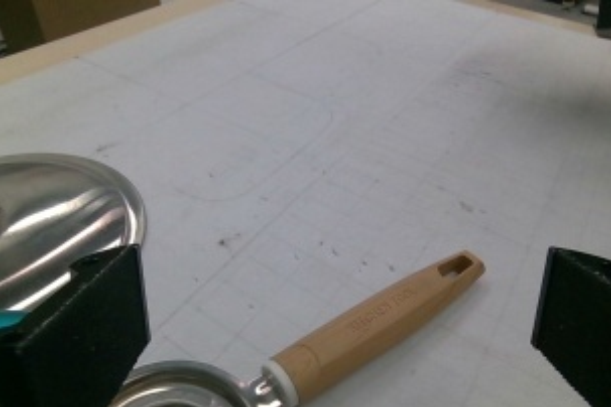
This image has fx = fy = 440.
<question>How wide do my fingers need to spread to hold the handle? Answer in millimeters.</question>
<answer>~21 millimetres</answer>
<question>Report the depth value at the handle. Answer in millimeters.</question>
<answer>~181 millimetres</answer>
